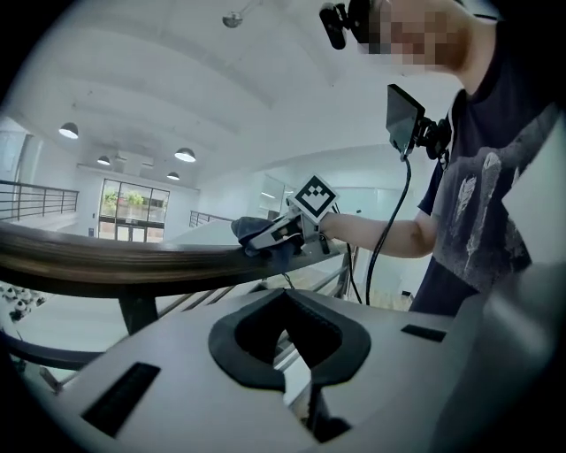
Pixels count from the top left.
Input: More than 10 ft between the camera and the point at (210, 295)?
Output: no
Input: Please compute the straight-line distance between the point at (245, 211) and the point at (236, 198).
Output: around 1.9 ft
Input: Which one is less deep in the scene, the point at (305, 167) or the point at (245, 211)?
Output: the point at (245, 211)
